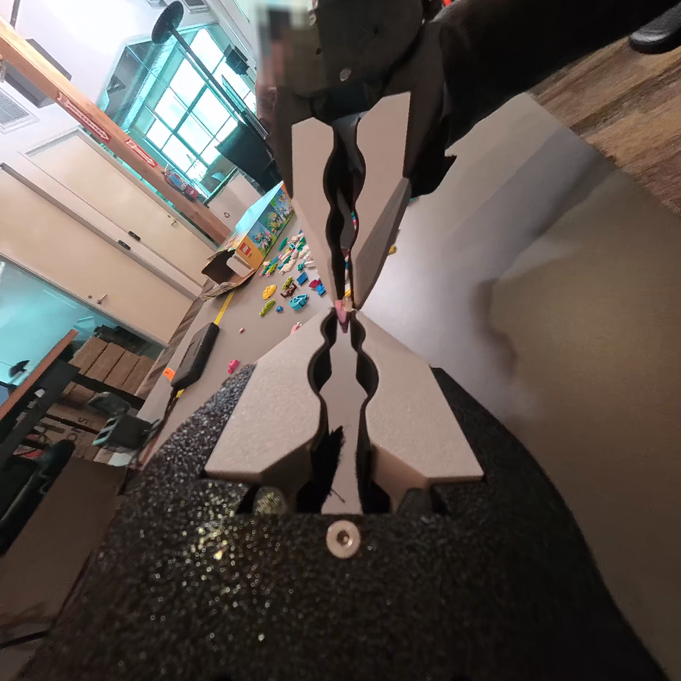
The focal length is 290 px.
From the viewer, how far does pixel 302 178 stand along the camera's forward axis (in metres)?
0.15

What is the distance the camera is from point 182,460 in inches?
2.61

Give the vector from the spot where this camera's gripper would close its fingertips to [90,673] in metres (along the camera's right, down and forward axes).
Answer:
(-0.032, 0.058, -0.115)

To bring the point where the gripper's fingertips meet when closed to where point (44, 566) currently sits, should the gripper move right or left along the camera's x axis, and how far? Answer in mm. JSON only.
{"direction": "left", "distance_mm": 398}

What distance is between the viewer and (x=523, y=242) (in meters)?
0.21

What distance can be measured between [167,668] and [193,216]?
13.564 ft

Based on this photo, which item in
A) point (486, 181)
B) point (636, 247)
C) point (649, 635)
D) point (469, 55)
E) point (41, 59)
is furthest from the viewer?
point (41, 59)

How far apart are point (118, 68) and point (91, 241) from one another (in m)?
2.44

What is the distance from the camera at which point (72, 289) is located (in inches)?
131.13

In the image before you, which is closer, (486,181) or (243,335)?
(486,181)

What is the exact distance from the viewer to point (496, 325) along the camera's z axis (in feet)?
0.60

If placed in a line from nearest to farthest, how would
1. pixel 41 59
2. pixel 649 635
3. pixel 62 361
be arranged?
pixel 649 635 → pixel 62 361 → pixel 41 59

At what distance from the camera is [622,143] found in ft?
3.53

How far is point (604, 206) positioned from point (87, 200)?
5.29 metres

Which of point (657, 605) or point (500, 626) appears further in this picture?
point (657, 605)

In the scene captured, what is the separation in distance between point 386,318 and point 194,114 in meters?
6.64

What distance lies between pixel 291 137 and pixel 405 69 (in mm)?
63

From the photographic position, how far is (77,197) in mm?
3650

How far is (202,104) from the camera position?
4.92 meters

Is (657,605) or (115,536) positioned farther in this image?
(657,605)

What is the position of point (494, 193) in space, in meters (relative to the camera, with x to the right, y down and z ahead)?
(0.141, -0.135, 0.262)

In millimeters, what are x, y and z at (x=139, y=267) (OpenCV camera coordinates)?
(-2846, -1027, 4046)

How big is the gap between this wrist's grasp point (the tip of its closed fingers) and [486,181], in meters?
0.24

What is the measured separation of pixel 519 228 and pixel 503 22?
0.12 m

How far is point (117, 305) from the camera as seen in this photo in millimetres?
3659

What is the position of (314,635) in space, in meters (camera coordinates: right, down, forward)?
(-0.004, 0.041, 0.040)

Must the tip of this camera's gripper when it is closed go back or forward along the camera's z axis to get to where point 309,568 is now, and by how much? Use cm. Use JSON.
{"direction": "back", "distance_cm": 10.6}
